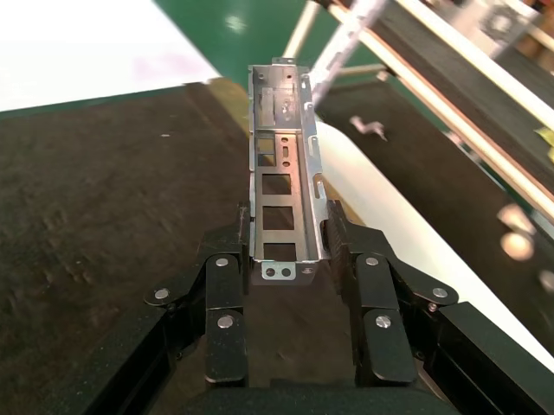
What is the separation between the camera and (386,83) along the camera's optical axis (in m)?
1.557

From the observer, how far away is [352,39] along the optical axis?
45.4 cm

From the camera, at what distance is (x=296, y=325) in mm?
277

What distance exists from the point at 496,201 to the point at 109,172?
139.0cm

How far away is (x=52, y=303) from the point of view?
22.2cm

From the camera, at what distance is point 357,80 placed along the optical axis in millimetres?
1458

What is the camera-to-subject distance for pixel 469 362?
0.091 metres

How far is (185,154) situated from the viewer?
330 millimetres

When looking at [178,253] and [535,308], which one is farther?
[535,308]

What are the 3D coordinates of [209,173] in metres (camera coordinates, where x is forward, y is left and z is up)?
(0.329, 0.059, 0.030)

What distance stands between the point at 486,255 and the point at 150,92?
3.564ft

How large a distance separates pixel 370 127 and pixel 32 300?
3.960 feet

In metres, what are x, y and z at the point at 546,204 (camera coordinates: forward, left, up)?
(0.737, -0.522, 0.006)

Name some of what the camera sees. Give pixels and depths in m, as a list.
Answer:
- dark container floor (28, 226): 0.241 m

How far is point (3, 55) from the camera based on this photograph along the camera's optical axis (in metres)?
0.425

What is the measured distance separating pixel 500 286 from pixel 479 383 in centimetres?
114.3

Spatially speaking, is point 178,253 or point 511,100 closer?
point 178,253

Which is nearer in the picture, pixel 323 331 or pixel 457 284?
pixel 323 331
